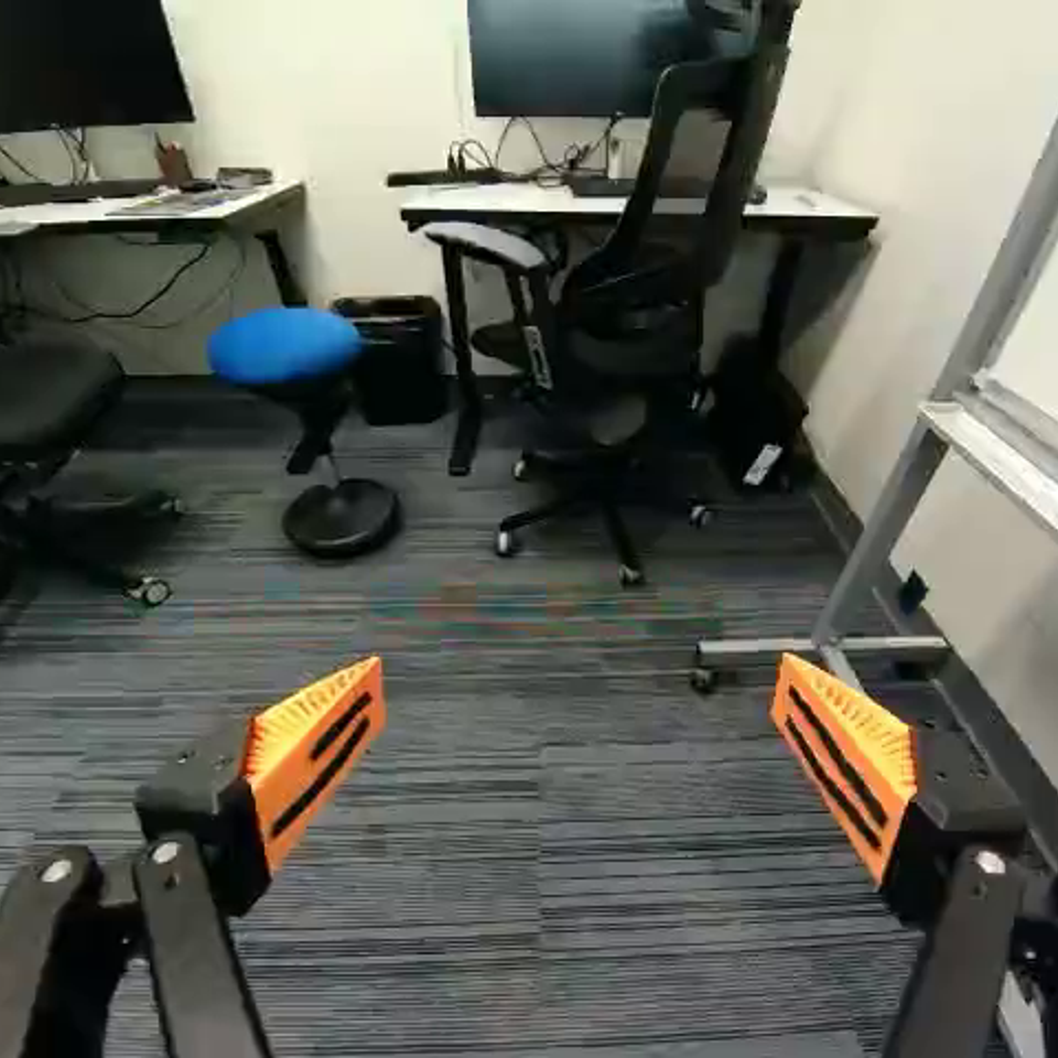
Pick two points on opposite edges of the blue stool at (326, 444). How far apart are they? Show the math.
True size: about 62.3 cm
Edge pixels: (266, 308), (373, 548)
Apparent size = sqrt((373 - 266)^2 + (548 - 308)^2) = 263 px
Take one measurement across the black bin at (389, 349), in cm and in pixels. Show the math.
True size: about 44.7 cm
Edge pixels: (387, 298), (394, 423)
Apparent size = sqrt((394 - 387)^2 + (423 - 298)^2) = 125 px
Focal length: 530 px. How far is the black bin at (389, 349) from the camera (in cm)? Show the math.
Depth = focal length * true size / apparent size = 530 * 44.7 / 125 = 189.5 cm
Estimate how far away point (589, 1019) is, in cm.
75.0
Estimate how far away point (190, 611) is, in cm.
131.6
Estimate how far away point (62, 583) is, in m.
1.38
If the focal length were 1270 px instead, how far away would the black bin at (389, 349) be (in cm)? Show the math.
Depth = focal length * true size / apparent size = 1270 * 44.7 / 125 = 454.2 cm
